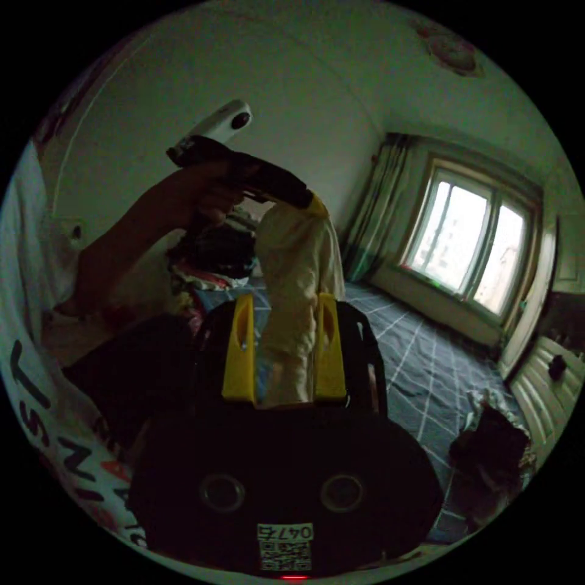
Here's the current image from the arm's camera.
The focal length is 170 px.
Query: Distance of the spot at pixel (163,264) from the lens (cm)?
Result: 102.6 cm
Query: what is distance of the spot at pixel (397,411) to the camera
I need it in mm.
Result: 467 mm
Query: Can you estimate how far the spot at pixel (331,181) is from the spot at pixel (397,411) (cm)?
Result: 215.2 cm
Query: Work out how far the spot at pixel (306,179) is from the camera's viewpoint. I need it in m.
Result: 1.502 m
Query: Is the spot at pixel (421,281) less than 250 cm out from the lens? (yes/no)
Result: yes
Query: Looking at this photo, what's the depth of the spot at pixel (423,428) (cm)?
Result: 39.5 cm
